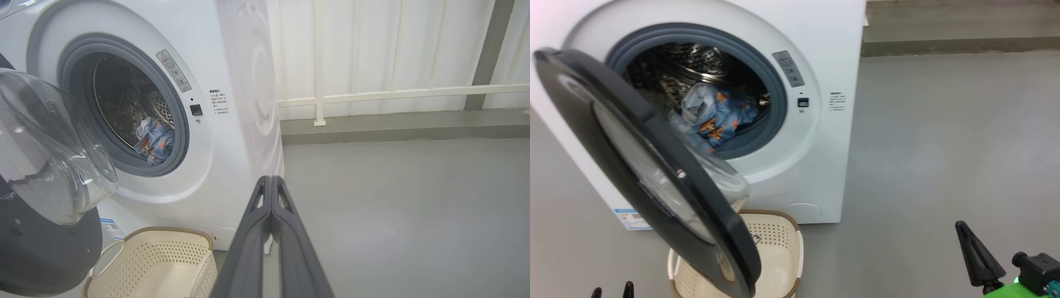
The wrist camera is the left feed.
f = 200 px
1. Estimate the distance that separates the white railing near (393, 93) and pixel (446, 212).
30.7 inches
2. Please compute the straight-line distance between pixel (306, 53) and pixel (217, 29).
40.7 inches
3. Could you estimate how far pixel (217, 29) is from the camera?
12.8 inches
